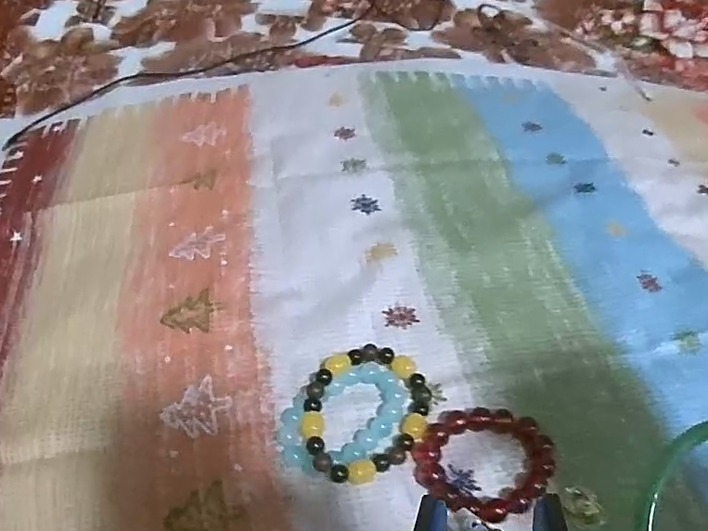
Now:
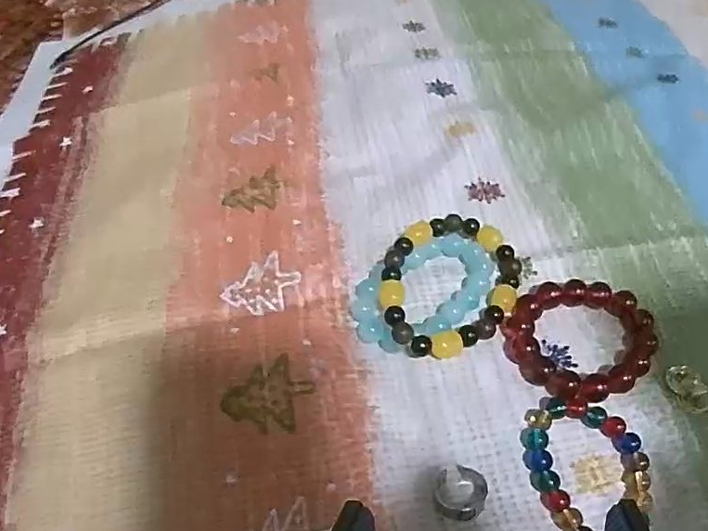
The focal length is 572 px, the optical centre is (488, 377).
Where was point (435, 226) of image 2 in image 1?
[353, 356]
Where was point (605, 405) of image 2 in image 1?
[503, 526]
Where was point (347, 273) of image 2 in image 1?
[273, 400]
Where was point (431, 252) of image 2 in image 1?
[350, 379]
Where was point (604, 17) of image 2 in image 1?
[529, 120]
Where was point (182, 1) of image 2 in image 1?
[129, 89]
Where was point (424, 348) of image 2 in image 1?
[341, 475]
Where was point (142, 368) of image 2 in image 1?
[92, 482]
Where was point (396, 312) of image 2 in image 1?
[316, 442]
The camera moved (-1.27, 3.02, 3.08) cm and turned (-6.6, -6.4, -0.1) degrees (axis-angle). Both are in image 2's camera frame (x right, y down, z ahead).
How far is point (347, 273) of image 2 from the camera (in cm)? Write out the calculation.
Match in image 1: (273, 400)
Lens distortion: too large to triangulate
Depth by eye: about 27.9 cm
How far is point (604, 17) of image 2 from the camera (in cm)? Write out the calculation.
Match in image 1: (529, 120)
Lens distortion: too large to triangulate
Depth by eye: about 47.3 cm
